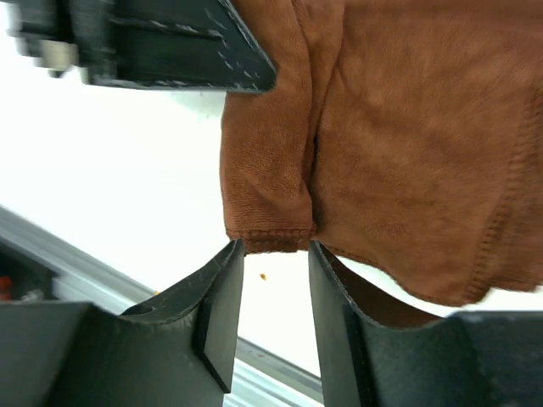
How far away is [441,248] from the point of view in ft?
0.589

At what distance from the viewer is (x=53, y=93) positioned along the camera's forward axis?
0.278 metres

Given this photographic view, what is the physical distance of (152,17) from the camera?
0.130 meters

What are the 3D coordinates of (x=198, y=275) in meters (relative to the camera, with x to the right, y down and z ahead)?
(-0.024, 0.020, 0.101)

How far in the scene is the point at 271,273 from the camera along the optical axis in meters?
0.247

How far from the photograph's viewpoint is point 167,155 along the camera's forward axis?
0.830ft

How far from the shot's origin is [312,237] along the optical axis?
0.638 ft

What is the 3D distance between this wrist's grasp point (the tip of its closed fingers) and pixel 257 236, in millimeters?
34

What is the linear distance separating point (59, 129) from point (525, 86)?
1.089ft

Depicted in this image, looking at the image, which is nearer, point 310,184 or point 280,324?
point 310,184

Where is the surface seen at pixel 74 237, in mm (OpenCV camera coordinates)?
(-197, 28, 318)

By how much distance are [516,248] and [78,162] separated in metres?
0.326

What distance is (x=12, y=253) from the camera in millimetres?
349

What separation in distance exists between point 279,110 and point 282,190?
41 mm

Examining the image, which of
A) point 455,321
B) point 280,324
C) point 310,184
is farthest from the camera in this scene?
point 280,324

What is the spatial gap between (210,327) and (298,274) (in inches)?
6.61

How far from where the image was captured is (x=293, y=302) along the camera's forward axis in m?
0.247

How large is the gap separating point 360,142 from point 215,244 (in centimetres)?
13.8

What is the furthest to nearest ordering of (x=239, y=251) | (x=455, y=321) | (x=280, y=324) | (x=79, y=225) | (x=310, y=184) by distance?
1. (x=79, y=225)
2. (x=280, y=324)
3. (x=310, y=184)
4. (x=239, y=251)
5. (x=455, y=321)

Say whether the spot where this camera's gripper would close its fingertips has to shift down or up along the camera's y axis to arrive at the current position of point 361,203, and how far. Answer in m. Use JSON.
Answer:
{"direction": "up", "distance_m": 0.021}

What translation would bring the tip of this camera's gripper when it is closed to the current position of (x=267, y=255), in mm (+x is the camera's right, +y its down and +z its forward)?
(-6, 16, 95)

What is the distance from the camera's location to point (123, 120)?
259mm

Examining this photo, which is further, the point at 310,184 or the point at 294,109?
the point at 310,184

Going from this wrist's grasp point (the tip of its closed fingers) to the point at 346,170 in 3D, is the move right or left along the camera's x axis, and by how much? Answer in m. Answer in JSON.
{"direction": "right", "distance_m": 0.039}

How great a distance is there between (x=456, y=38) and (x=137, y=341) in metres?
0.179

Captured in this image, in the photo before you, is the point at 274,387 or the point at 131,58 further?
the point at 274,387

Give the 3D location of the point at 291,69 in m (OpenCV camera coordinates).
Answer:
(0.006, -0.069, 0.164)
